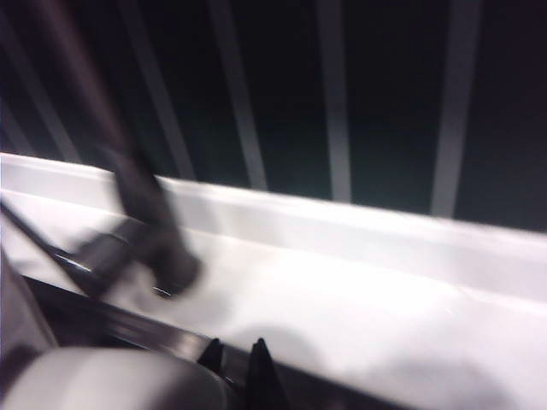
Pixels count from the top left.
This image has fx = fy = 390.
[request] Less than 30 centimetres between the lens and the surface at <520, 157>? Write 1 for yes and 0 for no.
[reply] 1
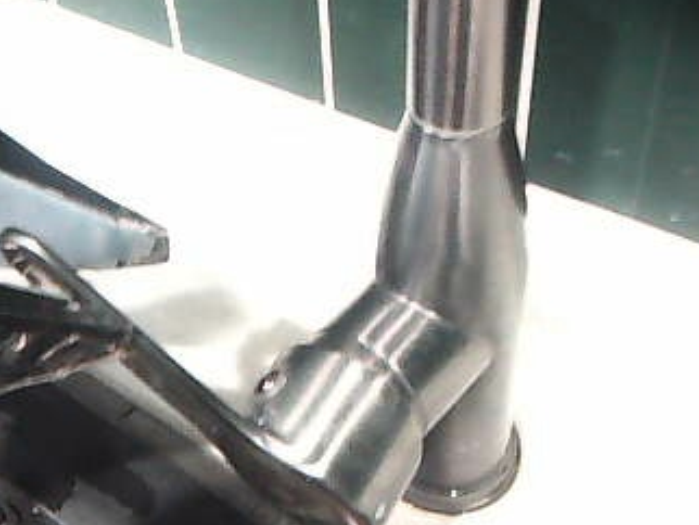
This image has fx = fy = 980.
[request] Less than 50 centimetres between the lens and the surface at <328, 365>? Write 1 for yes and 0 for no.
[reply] 1
